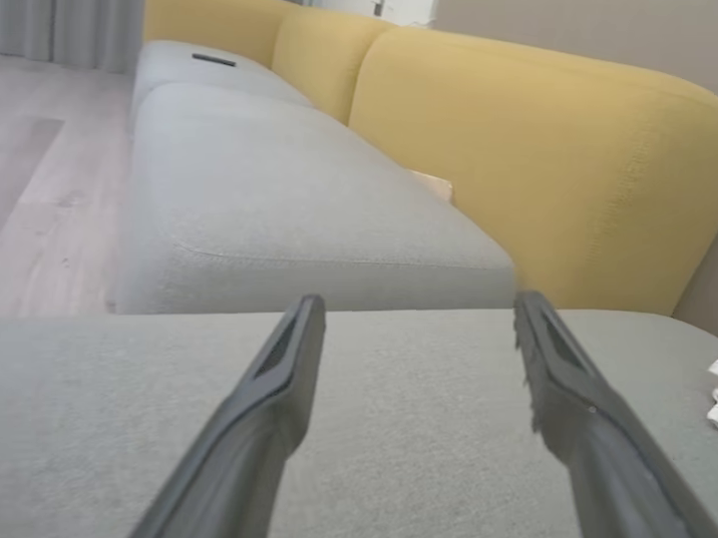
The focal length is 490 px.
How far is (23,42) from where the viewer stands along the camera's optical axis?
9.806 feet

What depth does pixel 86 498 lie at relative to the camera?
0.229 meters

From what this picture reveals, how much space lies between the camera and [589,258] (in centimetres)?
73.4

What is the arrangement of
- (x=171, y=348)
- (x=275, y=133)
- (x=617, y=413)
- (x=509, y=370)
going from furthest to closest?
1. (x=275, y=133)
2. (x=509, y=370)
3. (x=171, y=348)
4. (x=617, y=413)

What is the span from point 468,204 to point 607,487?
0.964 m

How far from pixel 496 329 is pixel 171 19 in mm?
2620

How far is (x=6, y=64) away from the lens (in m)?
2.745

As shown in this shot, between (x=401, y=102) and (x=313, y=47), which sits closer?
(x=401, y=102)

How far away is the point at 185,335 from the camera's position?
365mm

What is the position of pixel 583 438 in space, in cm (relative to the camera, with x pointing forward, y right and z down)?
(7.1, 3.4, 2.6)

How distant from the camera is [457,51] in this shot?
1.113 m

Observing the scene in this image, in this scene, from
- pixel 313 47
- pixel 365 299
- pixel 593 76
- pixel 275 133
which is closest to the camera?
pixel 365 299

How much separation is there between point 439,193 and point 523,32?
2.080 ft

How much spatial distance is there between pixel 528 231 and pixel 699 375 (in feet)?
1.328

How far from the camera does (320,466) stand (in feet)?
0.874

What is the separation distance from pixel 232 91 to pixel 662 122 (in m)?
1.136

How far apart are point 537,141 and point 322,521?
0.753 metres

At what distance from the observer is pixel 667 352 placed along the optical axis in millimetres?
500

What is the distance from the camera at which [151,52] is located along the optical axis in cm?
199.3

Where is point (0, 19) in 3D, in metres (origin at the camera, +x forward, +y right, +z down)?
(2.902, -2.014, -1.410)

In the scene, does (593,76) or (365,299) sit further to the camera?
(593,76)

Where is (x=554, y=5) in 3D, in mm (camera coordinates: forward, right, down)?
(1219, 509, -693)

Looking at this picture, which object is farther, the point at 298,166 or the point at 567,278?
the point at 298,166
